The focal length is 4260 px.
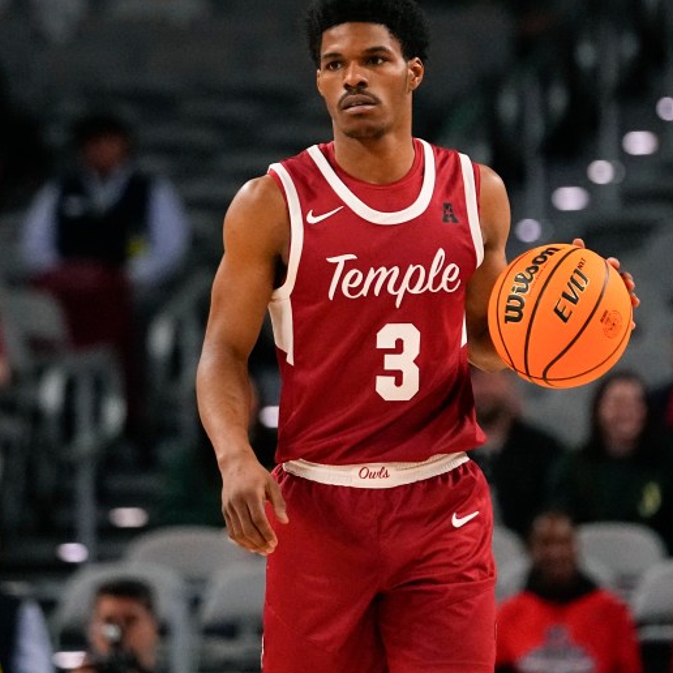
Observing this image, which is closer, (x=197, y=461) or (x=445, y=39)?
(x=197, y=461)

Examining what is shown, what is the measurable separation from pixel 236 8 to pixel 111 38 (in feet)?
7.54

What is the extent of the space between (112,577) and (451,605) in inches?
274

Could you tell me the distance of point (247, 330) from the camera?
367 inches

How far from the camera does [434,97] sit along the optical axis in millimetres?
26400

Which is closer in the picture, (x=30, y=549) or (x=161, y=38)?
(x=30, y=549)

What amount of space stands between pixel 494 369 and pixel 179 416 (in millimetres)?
11786

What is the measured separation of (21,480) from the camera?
1995 centimetres

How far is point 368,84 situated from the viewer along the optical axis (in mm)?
9163

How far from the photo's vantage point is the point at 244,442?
29.2 ft

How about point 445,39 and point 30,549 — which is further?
point 445,39

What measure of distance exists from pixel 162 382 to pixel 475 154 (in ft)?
12.9

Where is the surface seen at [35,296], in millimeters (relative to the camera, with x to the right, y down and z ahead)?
(-1469, -194, 20801)

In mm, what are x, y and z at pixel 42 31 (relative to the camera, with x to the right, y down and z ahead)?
(-1882, -1948, 27236)

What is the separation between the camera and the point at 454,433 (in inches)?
372

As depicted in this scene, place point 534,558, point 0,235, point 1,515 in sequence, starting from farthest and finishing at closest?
1. point 0,235
2. point 1,515
3. point 534,558

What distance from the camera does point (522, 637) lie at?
1559 centimetres

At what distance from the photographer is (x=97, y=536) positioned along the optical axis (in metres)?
20.2

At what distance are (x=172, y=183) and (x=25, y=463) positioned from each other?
17.3ft

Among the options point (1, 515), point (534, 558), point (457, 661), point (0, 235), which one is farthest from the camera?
point (0, 235)

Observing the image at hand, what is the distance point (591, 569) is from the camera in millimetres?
16615

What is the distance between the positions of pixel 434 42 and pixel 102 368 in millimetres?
6390

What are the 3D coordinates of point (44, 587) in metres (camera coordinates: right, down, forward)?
(-1.30, 1.12, 19.01)
